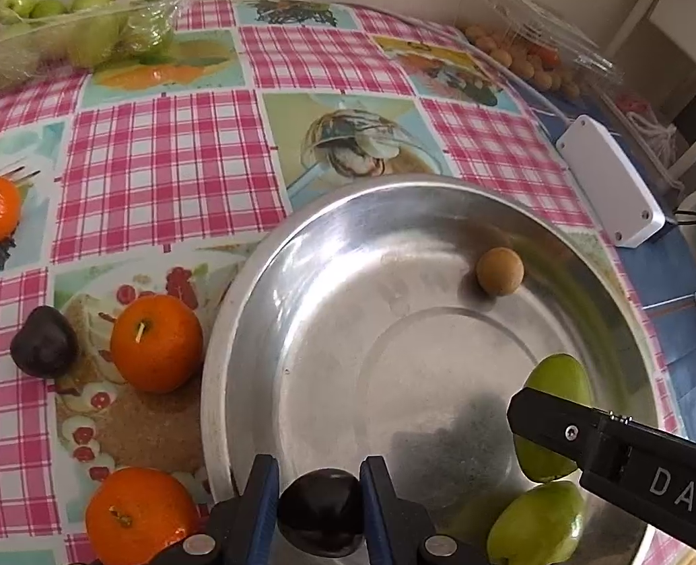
Comparing how far point (6, 369) and point (77, 171) are from the camera, the nearer is point (6, 369).
As far as I can tell, point (421, 535) is 7.8 cm from the camera.
Seen from the camera, point (320, 414) lies at a depth of 16.2 cm.
As far as I can tell, point (87, 550) is 10.9 cm from the camera.
Point (473, 313) has a depth from the camera of 21.0 cm.
The distance from point (473, 313) to point (6, 369) is 23.0 cm.
The range from the camera to point (331, 35) is 33.9 cm.
